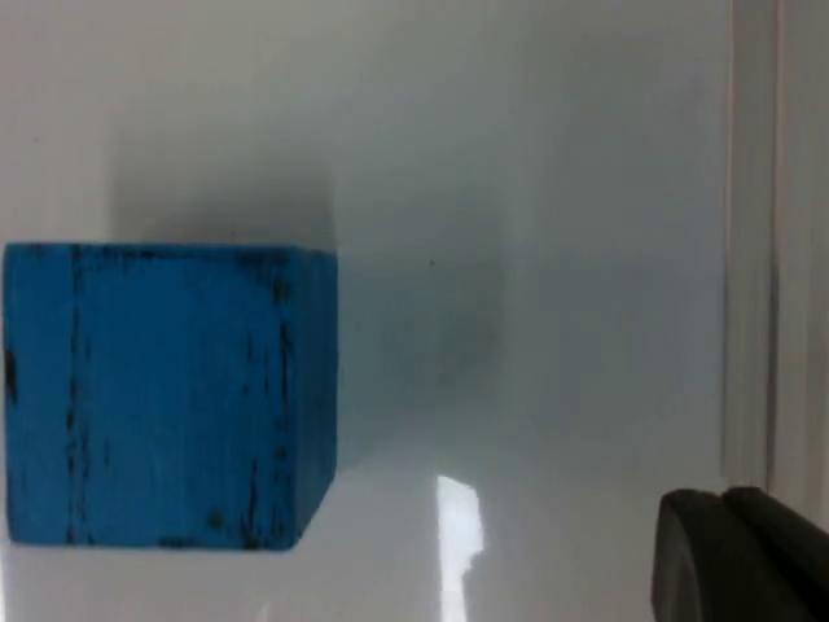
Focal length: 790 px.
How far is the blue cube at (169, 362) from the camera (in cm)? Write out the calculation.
True size ≈ 5.3 cm
Endpoints: (166, 546), (172, 245)
Apparent size = √((172 − 166)² + (546 − 245)²) = 301 px
Depth = focal length × true size / apparent size = 790 × 5.3 / 301 = 13.9 cm
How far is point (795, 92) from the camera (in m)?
0.182
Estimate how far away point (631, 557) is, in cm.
18.5
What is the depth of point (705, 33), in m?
0.179
